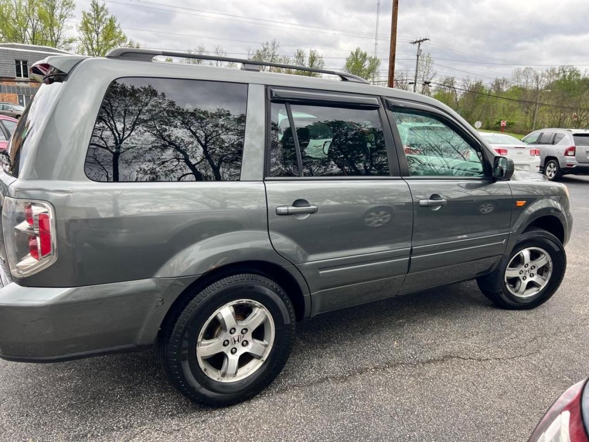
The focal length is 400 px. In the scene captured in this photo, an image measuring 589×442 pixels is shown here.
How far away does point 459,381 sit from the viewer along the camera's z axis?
2.58 meters

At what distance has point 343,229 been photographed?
8.20 ft

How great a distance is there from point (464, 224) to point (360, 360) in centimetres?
128

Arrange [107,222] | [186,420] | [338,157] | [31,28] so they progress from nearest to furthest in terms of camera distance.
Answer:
[107,222], [186,420], [338,157], [31,28]

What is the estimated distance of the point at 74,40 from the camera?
3578cm

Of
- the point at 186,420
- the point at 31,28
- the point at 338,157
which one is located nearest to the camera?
the point at 186,420

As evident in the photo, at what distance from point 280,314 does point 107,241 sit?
1.03 metres

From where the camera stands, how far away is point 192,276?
2029 millimetres

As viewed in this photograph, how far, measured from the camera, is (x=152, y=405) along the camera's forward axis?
2.29m

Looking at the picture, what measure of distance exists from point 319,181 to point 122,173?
111 cm

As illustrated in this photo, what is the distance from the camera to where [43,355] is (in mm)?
1864

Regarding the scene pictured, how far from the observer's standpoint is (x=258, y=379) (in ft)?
7.73

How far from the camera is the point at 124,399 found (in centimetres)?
233

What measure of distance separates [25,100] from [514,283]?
47.6 m

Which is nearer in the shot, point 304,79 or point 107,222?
point 107,222

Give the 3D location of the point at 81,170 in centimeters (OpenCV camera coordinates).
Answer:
(-97, -23, 183)

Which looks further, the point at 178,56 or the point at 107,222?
the point at 178,56

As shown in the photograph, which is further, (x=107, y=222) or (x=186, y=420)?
(x=186, y=420)

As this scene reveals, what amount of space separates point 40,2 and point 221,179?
4661 cm

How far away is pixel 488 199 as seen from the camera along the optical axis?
317 centimetres

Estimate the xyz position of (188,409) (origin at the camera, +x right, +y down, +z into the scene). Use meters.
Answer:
(-0.60, 1.06, 2.28)

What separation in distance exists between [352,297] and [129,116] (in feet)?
5.74

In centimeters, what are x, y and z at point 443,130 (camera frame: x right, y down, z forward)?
(115, -70, 312)
